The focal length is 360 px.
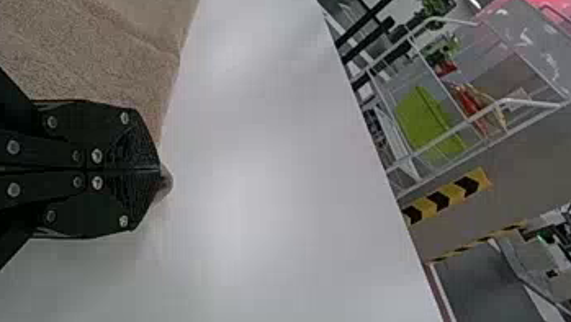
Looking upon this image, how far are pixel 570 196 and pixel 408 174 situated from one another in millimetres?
1176

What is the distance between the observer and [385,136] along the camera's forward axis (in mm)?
2234

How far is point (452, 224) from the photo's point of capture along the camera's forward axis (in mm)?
2468

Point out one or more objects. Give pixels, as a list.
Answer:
- towel [105,30]

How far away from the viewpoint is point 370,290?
377mm

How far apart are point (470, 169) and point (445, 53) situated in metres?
0.703

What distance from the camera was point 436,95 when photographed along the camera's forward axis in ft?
5.777

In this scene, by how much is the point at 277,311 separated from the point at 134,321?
111 millimetres

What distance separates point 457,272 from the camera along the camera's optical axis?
3.448m

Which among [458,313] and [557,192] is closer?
[557,192]

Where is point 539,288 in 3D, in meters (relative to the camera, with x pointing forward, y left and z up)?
(5.817, -4.155, -2.093)

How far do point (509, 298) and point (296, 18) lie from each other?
4.870 metres

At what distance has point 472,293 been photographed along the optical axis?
3.400m

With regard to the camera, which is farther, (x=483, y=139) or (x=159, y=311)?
(x=483, y=139)

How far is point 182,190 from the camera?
260mm

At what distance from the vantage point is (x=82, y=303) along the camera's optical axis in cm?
17.0

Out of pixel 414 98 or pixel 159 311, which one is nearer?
pixel 159 311

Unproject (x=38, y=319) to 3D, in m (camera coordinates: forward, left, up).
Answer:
(0.153, 0.110, -0.070)
